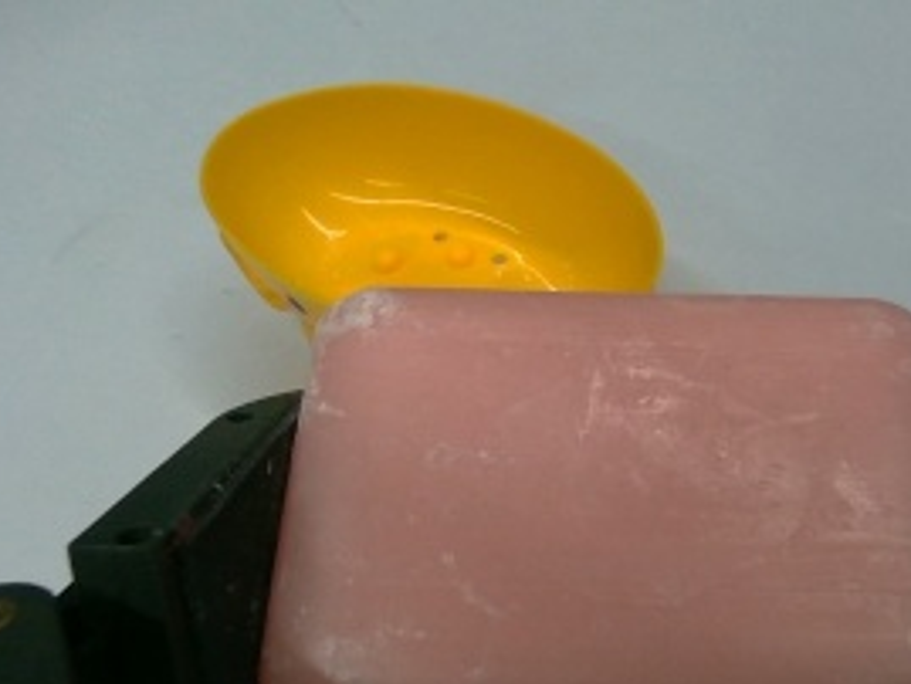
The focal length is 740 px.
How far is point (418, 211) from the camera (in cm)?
21.6
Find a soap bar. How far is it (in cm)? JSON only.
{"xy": [634, 523], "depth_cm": 7.4}
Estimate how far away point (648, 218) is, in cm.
17.1
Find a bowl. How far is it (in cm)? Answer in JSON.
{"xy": [428, 204], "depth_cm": 21.6}
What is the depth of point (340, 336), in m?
0.08
